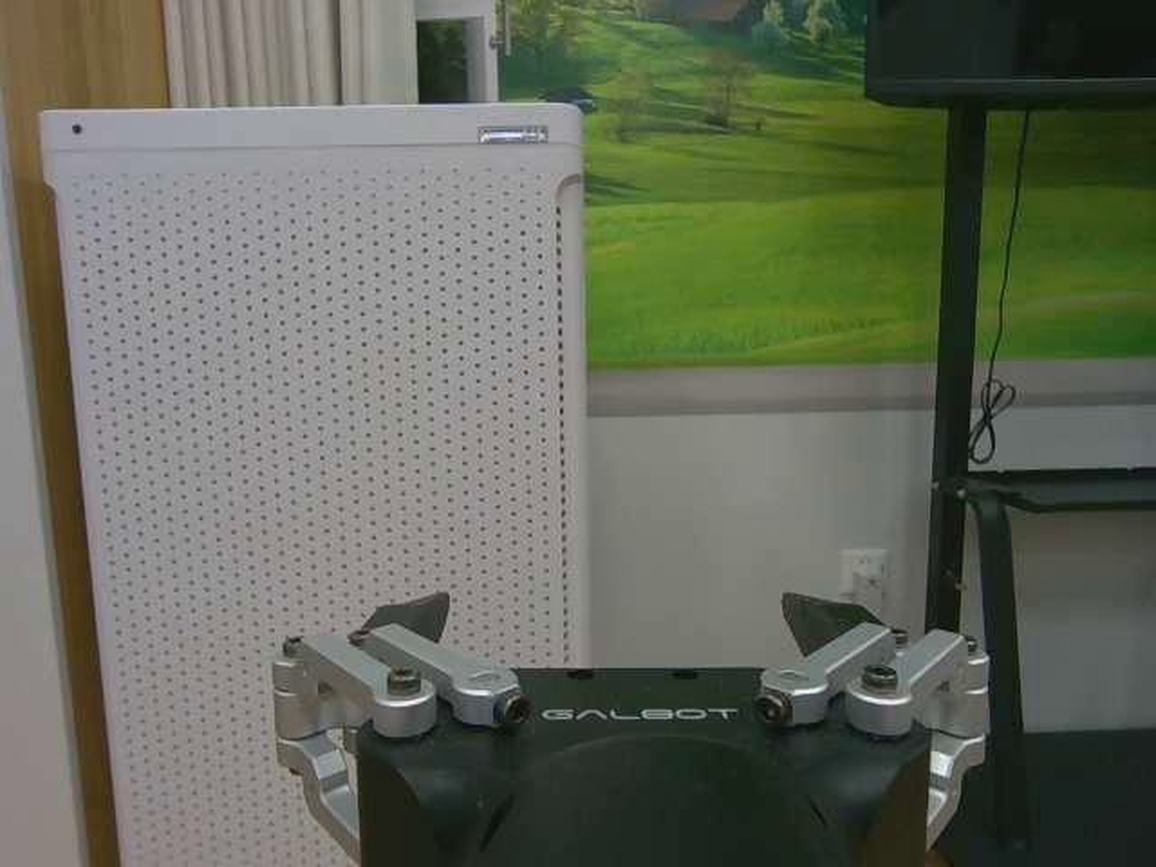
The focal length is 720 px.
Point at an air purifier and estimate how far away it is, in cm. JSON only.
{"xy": [327, 490], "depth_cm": 77.7}
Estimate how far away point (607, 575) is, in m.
1.339
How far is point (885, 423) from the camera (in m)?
1.300
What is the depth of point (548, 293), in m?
0.752
